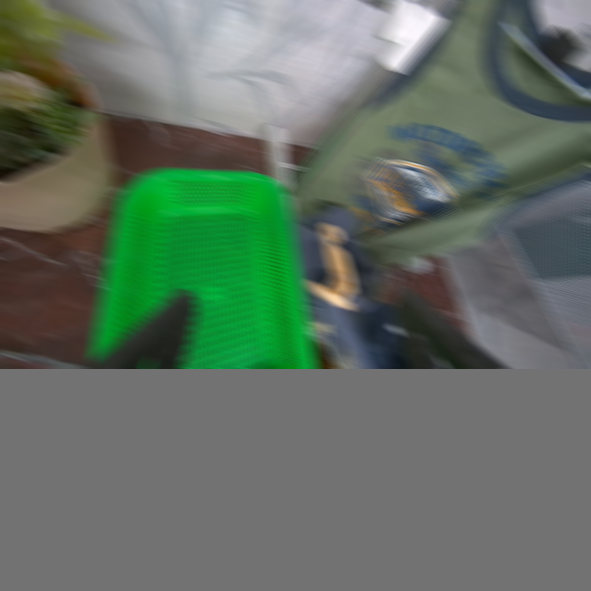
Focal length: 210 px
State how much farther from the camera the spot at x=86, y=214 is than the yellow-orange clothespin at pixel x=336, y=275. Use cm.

17.2 centimeters

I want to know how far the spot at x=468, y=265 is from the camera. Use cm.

64.5 centimeters

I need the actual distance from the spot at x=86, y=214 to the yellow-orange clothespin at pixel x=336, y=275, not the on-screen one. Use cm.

41.0 centimeters

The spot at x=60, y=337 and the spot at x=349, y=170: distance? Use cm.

54.5 centimeters

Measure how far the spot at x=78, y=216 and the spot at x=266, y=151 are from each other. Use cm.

38.2 centimeters

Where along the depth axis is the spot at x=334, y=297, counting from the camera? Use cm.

15.8 centimeters

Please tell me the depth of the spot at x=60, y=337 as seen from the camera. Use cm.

28.8 centimeters

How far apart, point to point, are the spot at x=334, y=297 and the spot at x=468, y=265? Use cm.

72.5 centimeters

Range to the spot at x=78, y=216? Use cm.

32.2 centimeters

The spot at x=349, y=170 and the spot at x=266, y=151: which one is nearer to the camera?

The spot at x=349, y=170

